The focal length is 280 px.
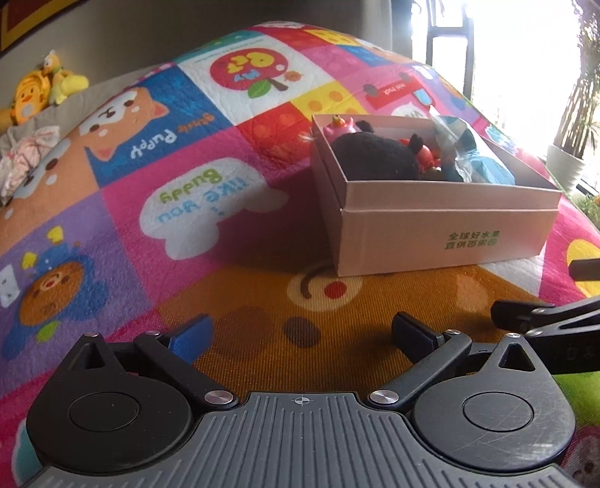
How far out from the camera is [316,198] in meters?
0.279

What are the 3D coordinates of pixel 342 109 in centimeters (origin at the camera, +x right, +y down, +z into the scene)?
(6.7, -21.8, 39.8)

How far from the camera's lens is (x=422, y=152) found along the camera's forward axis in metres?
0.247

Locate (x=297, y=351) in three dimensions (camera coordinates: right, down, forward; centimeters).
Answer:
(-0.2, 5.6, 14.6)

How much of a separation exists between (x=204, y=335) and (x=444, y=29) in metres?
3.389

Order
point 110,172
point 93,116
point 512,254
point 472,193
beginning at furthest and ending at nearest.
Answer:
point 93,116, point 110,172, point 512,254, point 472,193

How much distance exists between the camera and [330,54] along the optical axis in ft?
1.428

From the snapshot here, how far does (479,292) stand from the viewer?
0.557 ft

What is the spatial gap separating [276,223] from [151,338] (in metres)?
0.169

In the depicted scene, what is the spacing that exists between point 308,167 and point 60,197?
31.3 cm

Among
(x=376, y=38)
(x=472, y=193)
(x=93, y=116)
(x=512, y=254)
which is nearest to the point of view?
(x=472, y=193)

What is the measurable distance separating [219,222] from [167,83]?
11.69 inches

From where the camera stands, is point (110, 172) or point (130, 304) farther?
point (110, 172)

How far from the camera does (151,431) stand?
4.5 cm

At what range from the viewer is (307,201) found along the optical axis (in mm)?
277

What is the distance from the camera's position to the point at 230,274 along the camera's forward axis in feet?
0.640

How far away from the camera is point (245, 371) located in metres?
0.136

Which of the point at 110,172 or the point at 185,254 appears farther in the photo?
the point at 110,172

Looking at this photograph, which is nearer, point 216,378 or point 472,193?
point 216,378

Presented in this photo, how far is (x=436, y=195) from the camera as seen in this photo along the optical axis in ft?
0.506

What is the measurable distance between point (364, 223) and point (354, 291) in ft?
0.151

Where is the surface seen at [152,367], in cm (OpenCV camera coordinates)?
(-4.9, 3.9, 7.7)
